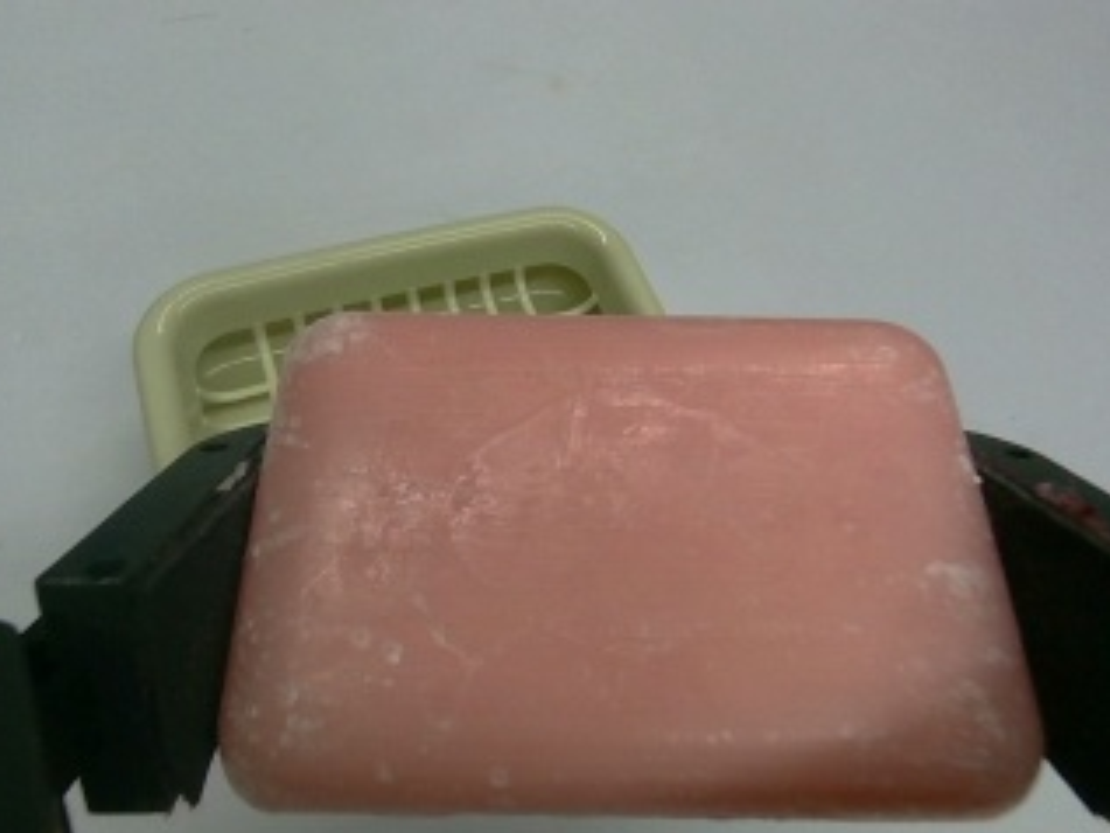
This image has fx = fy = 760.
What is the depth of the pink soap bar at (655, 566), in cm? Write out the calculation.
Physical span ≈ 7.2 cm
Edges: (248, 562), (1001, 570)
Span in the image = sqrt((1001 - 248)^2 + (570 - 562)^2) = 753 px
Distance = focal length * physical span / span in the image = 760 * 7.2 / 753 = 7.3 cm
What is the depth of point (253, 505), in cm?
7.9
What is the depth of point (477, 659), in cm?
6.7
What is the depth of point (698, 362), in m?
0.080
